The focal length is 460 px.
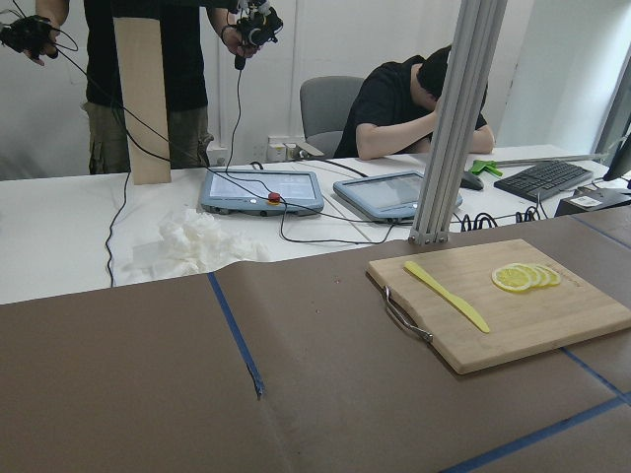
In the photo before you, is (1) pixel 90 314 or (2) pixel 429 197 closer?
(1) pixel 90 314

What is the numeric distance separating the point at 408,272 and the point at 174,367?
36.9cm

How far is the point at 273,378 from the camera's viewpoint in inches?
20.58

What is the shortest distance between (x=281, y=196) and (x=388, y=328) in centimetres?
59.8

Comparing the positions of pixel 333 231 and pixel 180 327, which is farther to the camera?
pixel 333 231

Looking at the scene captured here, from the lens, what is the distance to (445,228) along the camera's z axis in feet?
2.69

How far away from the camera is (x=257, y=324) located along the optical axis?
1.973 feet

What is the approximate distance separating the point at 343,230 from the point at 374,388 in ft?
1.93

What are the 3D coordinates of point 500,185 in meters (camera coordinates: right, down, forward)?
(0.565, -0.164, 1.407)

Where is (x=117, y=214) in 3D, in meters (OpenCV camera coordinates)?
(-0.450, -0.056, 1.040)

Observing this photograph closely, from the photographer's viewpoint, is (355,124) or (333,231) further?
(355,124)

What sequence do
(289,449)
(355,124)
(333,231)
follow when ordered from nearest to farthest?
(289,449), (333,231), (355,124)

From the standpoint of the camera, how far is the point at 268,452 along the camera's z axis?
1.444 feet

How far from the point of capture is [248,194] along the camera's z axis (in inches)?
44.76

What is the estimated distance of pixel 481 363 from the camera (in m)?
0.56

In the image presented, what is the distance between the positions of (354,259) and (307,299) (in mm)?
139

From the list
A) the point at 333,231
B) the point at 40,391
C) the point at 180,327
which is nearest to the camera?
the point at 40,391

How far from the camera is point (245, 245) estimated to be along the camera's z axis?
36.18 inches

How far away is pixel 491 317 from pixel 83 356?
52.0cm

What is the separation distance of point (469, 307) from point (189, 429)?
0.40 m

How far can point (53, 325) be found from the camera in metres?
0.56

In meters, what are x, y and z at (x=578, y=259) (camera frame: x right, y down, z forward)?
(0.481, 0.038, 0.840)

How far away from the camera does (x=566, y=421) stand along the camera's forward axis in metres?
0.51
